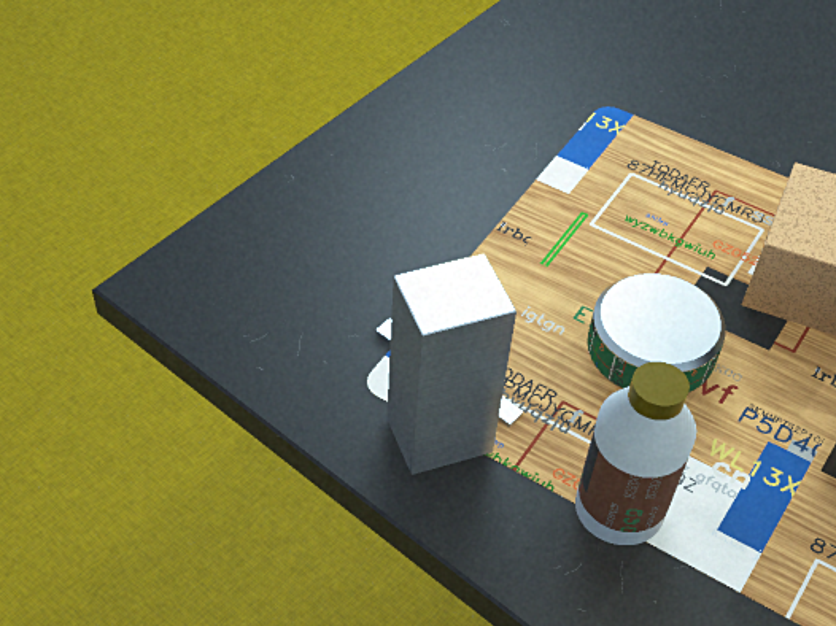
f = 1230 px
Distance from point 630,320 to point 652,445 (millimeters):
155
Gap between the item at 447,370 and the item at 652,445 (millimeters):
57
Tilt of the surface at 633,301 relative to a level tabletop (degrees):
0
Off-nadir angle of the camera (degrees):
41
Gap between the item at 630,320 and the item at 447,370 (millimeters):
90
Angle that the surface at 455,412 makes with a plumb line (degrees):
0
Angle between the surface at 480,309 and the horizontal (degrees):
1
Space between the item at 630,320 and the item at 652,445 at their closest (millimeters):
58
